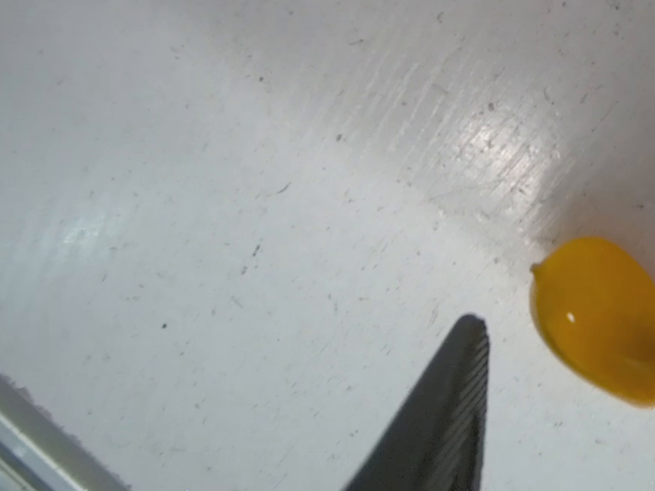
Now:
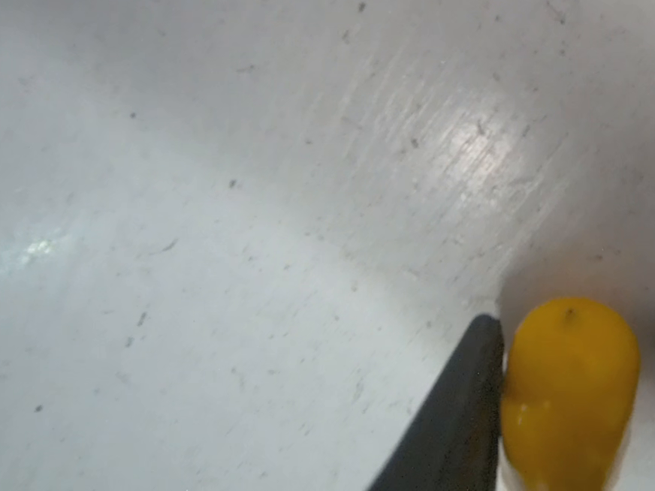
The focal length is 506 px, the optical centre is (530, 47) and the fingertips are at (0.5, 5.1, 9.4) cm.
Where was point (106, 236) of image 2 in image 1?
[231, 179]
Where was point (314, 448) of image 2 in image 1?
[393, 366]
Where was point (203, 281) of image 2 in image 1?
[309, 219]
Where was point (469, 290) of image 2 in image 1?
[531, 231]
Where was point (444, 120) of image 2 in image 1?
[516, 87]
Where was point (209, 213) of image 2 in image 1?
[317, 162]
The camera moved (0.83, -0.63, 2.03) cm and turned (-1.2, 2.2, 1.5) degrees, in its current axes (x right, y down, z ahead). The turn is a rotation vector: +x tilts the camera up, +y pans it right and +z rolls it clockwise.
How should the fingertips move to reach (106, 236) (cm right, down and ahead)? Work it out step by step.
In image 1: (231, 179)
Lens distortion: small
With the camera's turn undone = (231, 179) rotated by (1.2, -2.2, -1.5) degrees = (209, 179)
Disparity in x = 209 - 106 = 103 px
Pixels from centre = 209 - 530 = -321 px
Depth = (focal length * move right - pixels from centre * move ahead) / disparity = (506 * 0.83 - (-321) * 2.03) / 103 = (419.98 - (-651.63)) / 103 = 1071.61 / 103 = 10.4 cm
Right of the camera ~ -8.8 cm
Down from the camera ~ 3.6 cm
From the fingertips = (right, down, depth) - fingertips = (-8.8, 3.6, 10.4) - (0.5, 5.1, 9.4) = (-9.3, -1.5, 1.0) cm
Between the fingers? no
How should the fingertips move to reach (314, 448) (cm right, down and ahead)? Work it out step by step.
In image 1: (393, 366)
Lens distortion: small
With the camera's turn undone = (393, 366) rotated by (1.2, -2.2, -1.5) degrees = (382, 358)
Disparity in y = 358 - 448 = -90 px
Pixels from centre = 358 - 47 = 311 px
Depth = (focal length * move down - pixels from centre * move ahead) / disparity = (506 * (-0.63) - 311 * 2.03) / (-90) = (-318.78 - 631.33) / (-90) = -950.11 / (-90) = 10.6 cm
Right of the camera ~ -4.6 cm
Down from the camera ~ 7.9 cm
From the fingertips = (right, down, depth) - fingertips = (-4.6, 7.9, 10.6) - (0.5, 5.1, 9.4) = (-5.1, 2.8, 1.2) cm
Between the fingers? no
